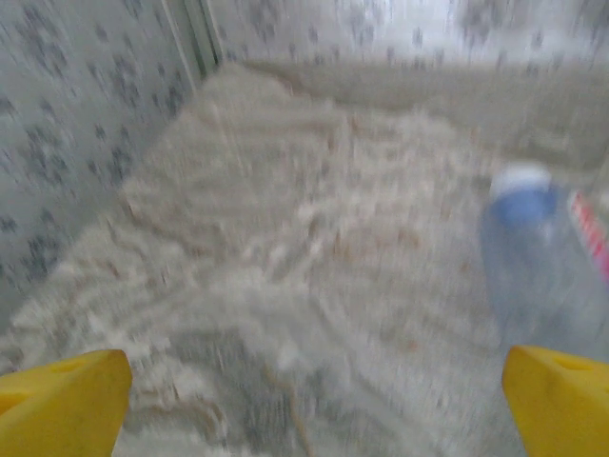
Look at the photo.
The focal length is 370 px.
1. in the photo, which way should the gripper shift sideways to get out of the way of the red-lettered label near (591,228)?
Left.
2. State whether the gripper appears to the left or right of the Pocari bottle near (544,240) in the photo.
Left.
